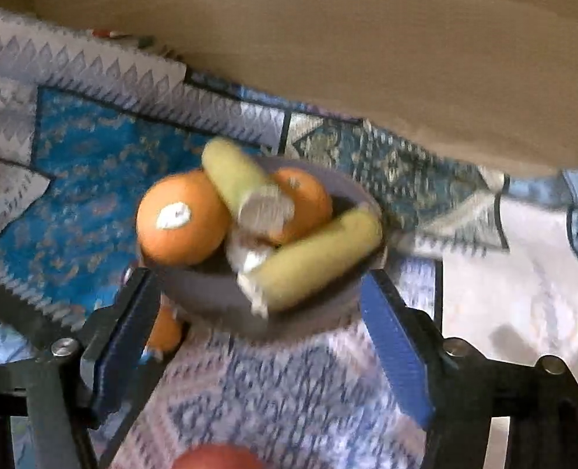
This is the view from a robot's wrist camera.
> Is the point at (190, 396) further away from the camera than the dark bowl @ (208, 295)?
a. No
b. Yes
a.
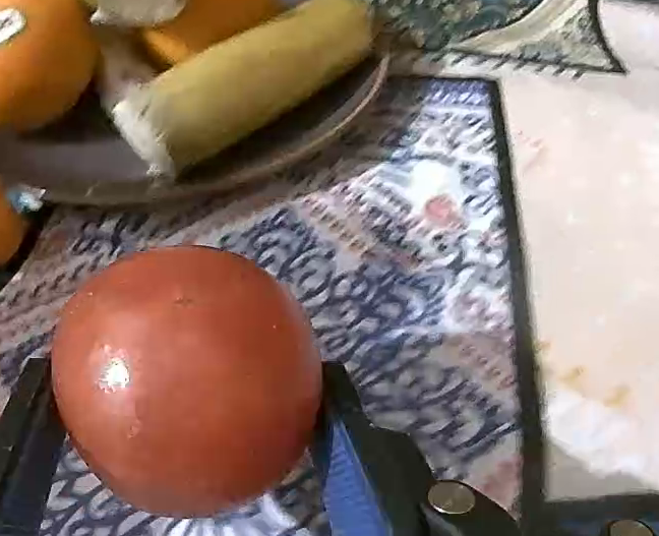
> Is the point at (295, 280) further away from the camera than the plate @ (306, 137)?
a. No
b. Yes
a.
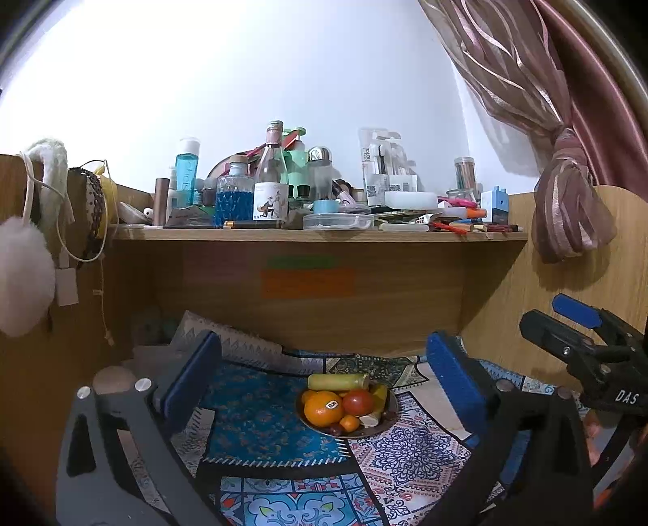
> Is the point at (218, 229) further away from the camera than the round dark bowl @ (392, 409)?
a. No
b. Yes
a.
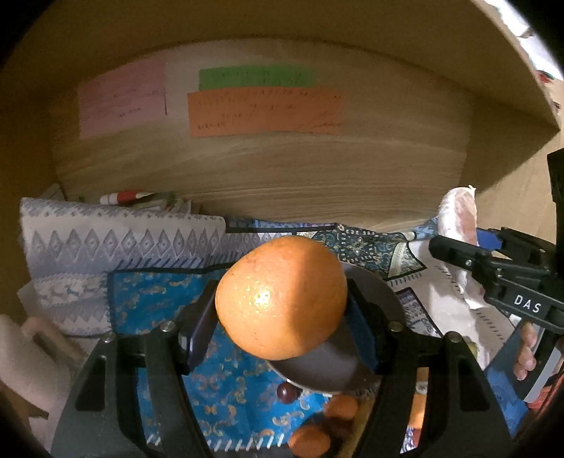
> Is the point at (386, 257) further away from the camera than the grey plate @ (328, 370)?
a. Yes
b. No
a.
